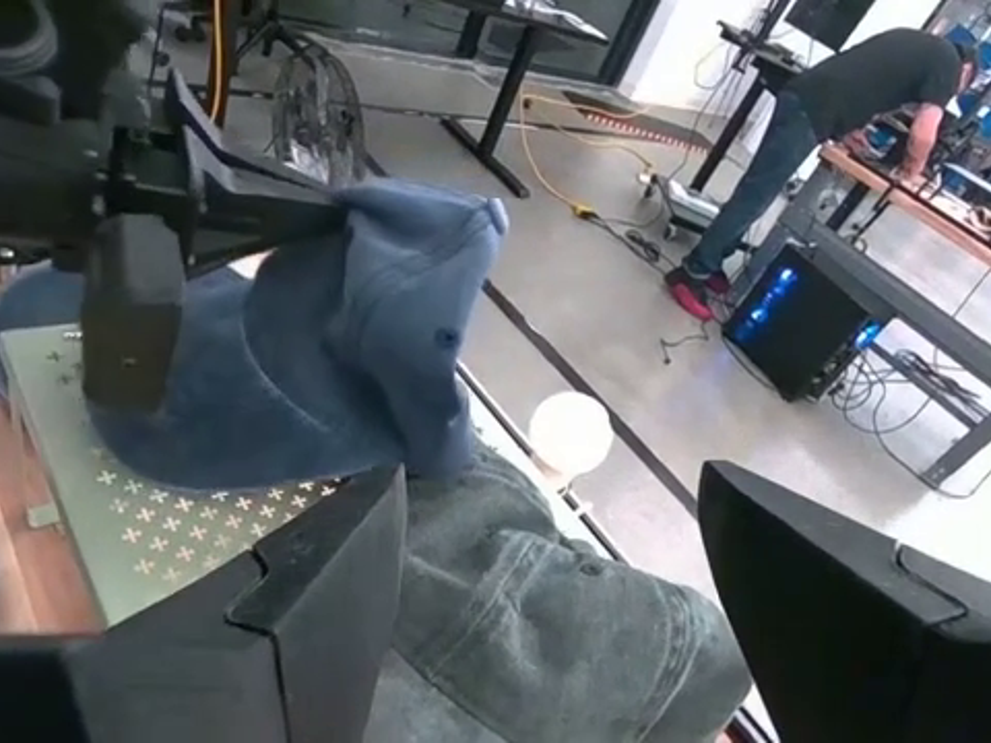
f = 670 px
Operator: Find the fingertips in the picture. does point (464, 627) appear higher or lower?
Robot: In the picture, point (464, 627) appears lower than the fingertips.
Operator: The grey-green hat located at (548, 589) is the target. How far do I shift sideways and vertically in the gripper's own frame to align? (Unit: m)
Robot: Move 0.008 m to the right and 0.113 m down.
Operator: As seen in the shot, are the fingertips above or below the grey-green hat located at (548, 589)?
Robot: The fingertips appear above the grey-green hat located at (548, 589) in the shot.
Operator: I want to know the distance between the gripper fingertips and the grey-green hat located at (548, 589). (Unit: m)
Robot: About 0.162 m straight-line.
